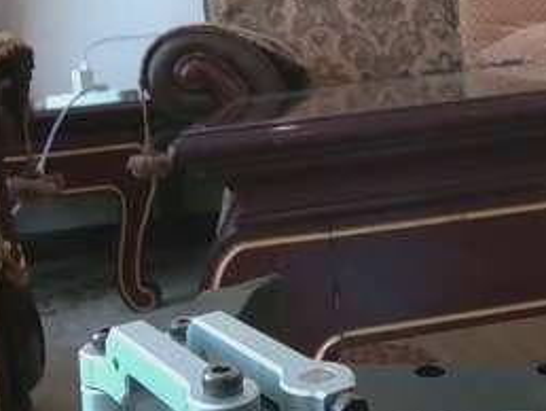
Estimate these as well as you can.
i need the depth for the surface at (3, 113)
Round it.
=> 150 centimeters from the camera.
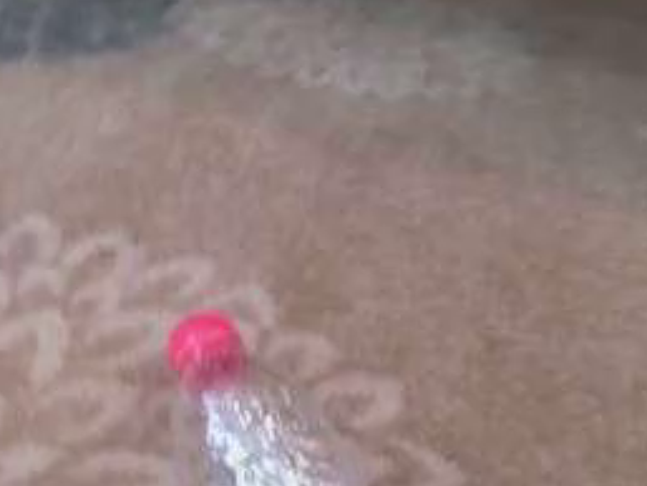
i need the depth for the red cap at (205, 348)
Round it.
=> 41 centimeters from the camera.
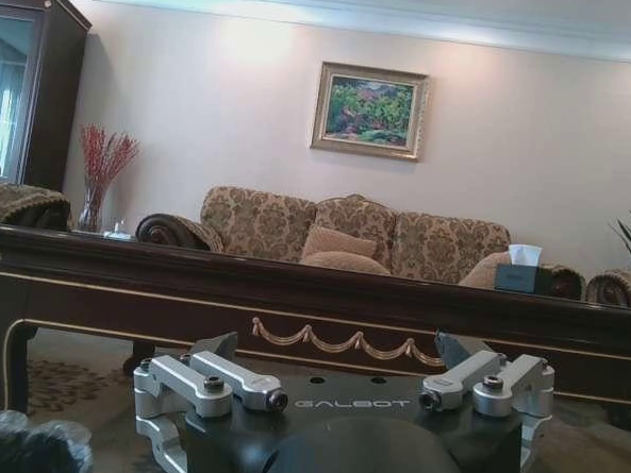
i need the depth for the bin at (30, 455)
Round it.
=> 52 centimeters from the camera.
